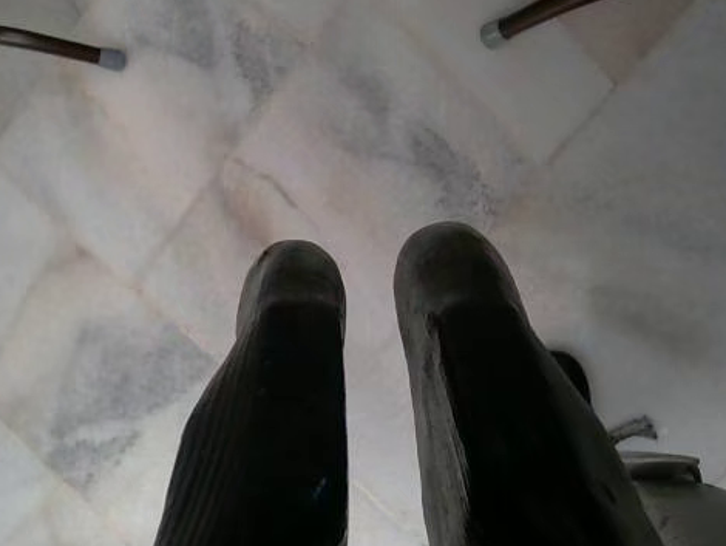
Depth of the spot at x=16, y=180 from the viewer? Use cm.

77.6

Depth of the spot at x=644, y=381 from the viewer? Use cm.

64.1

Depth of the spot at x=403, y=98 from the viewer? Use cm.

67.5

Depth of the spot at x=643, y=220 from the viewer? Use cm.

63.6

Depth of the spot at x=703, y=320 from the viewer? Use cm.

62.9

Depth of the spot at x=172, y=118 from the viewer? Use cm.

72.8

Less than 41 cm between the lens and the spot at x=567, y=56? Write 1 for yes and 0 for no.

0

